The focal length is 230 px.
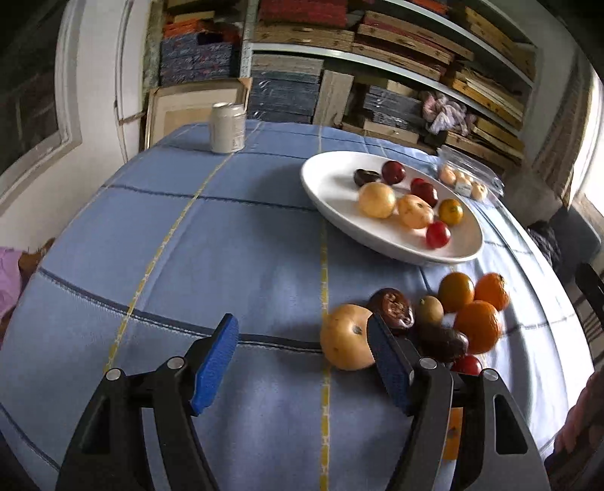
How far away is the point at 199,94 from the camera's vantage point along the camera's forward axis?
3.118 ft

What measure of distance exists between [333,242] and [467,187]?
0.393 meters

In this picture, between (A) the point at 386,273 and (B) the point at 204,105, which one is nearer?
(A) the point at 386,273

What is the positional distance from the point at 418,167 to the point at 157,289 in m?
0.548

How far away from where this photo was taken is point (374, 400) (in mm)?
129

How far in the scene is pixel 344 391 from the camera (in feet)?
0.437

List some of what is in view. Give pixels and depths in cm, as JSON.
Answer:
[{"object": "tablecloth", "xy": [227, 246], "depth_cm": 20.9}]

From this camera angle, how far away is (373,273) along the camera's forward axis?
21.0 cm

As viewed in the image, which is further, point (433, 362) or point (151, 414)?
point (151, 414)

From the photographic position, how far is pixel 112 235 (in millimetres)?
188

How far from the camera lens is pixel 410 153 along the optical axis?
0.532m

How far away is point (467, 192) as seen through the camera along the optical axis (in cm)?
40.5

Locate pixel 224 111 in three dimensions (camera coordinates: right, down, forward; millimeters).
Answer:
(-129, -236, 308)

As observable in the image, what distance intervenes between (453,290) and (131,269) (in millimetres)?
291

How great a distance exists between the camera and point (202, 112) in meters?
1.007

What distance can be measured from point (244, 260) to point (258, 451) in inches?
6.00

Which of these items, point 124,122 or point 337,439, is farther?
point 124,122

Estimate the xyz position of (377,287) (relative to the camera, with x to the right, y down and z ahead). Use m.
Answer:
(0.066, 0.027, 0.199)
